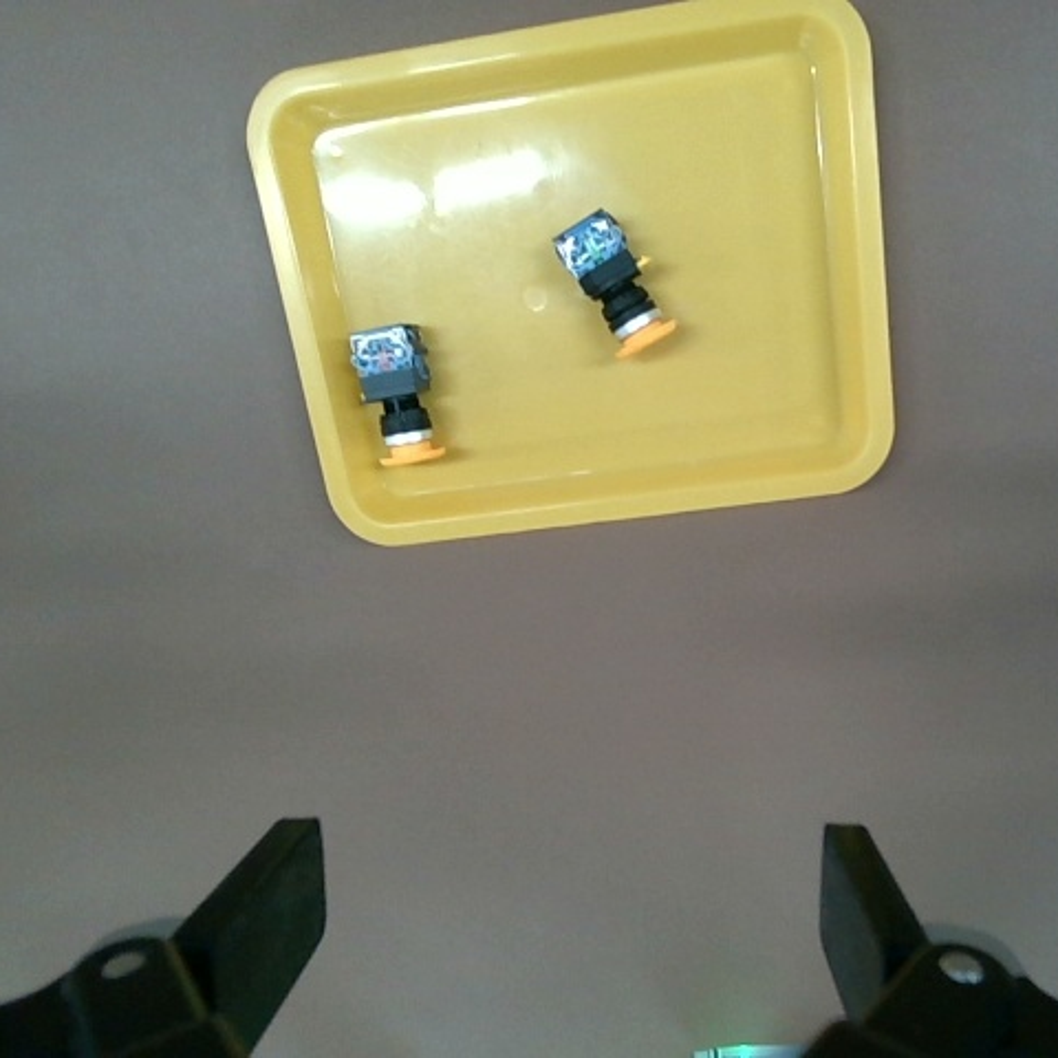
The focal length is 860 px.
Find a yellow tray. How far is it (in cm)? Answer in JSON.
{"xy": [281, 133], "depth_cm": 46.2}
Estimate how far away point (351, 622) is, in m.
0.559
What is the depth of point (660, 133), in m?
0.471
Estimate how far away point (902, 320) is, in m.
0.488
